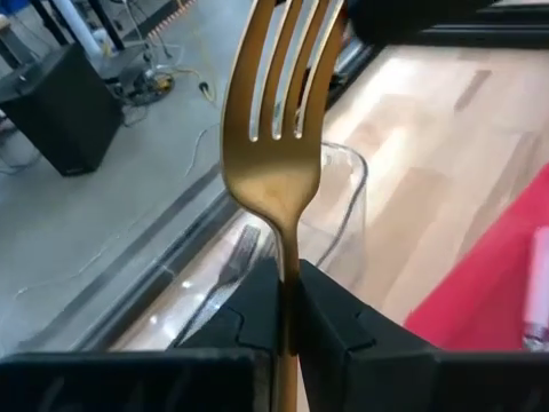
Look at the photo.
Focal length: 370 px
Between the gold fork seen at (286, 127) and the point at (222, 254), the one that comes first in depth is the gold fork seen at (286, 127).
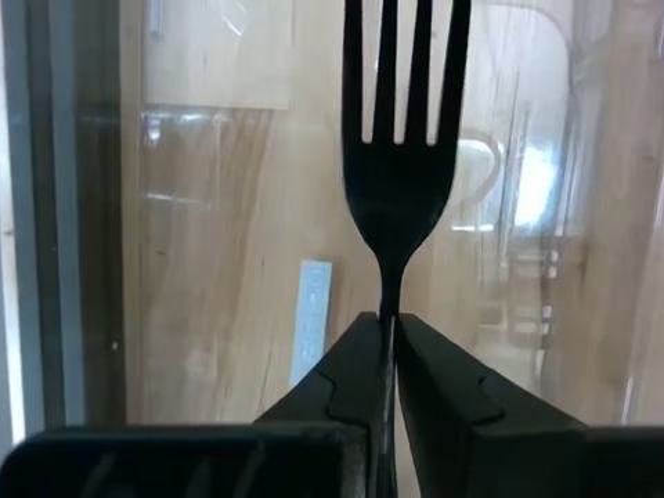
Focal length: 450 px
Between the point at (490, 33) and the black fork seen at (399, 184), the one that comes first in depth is the black fork seen at (399, 184).
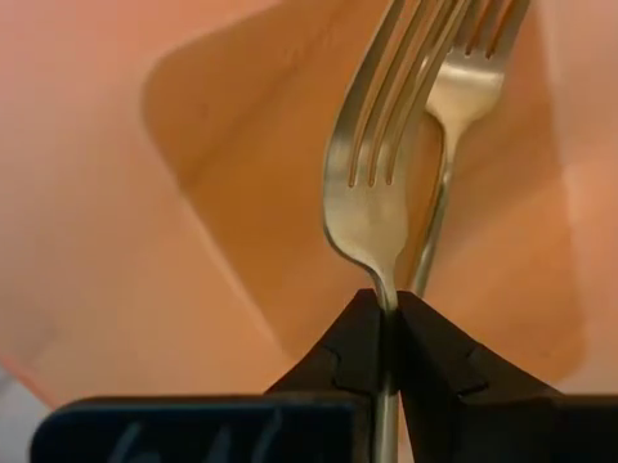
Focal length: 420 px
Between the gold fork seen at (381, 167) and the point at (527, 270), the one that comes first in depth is the gold fork seen at (381, 167).
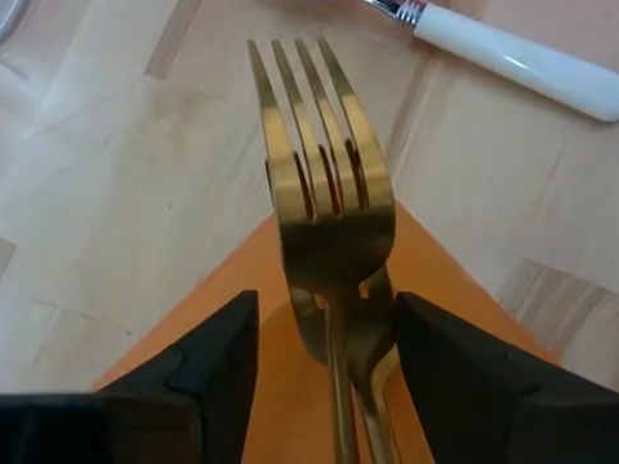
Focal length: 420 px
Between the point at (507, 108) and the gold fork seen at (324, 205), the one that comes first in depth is the gold fork seen at (324, 205).
